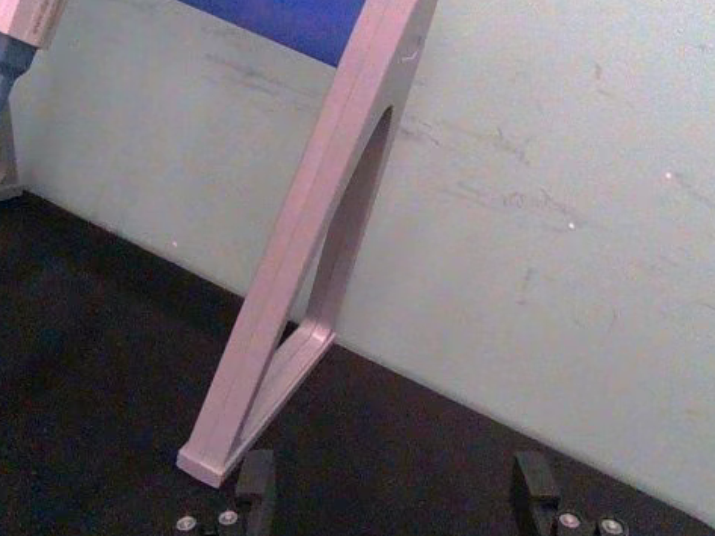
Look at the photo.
**Question:** Range to point (120, 113)? I need it in metres.
**Answer:** Close to 0.449 metres.

**Question:** Give the 3D distance separating point (30, 514) and point (126, 213). I need it in metres.
**Answer:** Roughly 0.271 metres in a straight line.

**Question:** Tell me if point (594, 429) is nearer to the camera than 1 metre. Reply YES or NO.
**Answer:** YES

